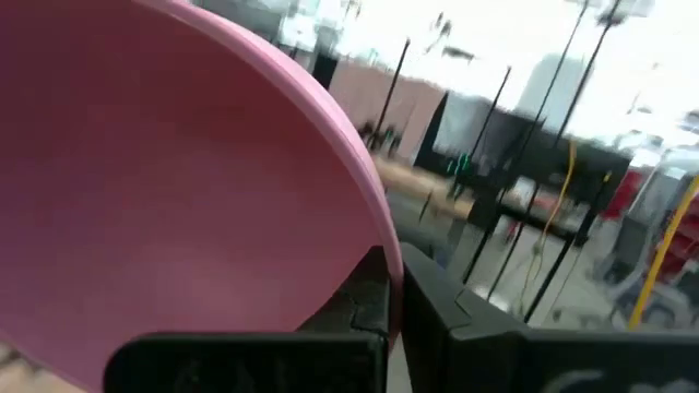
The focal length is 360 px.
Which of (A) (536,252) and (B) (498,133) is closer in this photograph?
(A) (536,252)

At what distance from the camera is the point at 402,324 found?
8.7cm

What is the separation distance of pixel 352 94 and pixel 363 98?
114 millimetres

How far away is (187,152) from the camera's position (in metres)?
0.127

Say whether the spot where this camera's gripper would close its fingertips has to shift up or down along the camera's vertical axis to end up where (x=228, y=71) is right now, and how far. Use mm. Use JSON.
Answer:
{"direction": "up", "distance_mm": 56}

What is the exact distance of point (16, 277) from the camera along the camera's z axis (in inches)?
5.10

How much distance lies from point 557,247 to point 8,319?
9.253ft

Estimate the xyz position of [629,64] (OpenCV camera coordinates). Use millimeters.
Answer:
(2558, -1228, 3204)

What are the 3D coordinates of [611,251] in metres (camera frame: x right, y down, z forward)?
(2.177, 0.443, 2.923)

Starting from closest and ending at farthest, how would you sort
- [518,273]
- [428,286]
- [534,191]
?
[428,286]
[534,191]
[518,273]

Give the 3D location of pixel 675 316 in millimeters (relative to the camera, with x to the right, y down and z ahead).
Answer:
(2939, 1062, 3167)

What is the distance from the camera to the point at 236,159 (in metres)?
0.125

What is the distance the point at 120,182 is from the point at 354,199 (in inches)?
3.63

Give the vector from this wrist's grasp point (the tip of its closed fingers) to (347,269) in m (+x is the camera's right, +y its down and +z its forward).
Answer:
(-0.012, 0.005, 0.011)

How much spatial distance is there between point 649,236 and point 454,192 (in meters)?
1.514

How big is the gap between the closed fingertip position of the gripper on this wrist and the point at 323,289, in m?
0.030

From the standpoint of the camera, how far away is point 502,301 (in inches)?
105.90

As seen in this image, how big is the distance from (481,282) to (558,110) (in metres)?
1.789

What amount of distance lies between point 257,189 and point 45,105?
0.239ft

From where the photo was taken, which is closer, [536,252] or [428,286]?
[428,286]

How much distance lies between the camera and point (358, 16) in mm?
3277

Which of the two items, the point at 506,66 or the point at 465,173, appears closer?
the point at 465,173

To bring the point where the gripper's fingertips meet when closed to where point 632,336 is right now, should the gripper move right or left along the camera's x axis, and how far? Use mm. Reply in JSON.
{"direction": "right", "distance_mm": 18}

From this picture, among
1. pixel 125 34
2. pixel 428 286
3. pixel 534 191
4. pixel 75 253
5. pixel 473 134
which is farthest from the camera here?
pixel 473 134

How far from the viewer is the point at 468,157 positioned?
112.80 inches

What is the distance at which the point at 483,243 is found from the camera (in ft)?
8.747

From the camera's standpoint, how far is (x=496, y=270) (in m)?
2.750
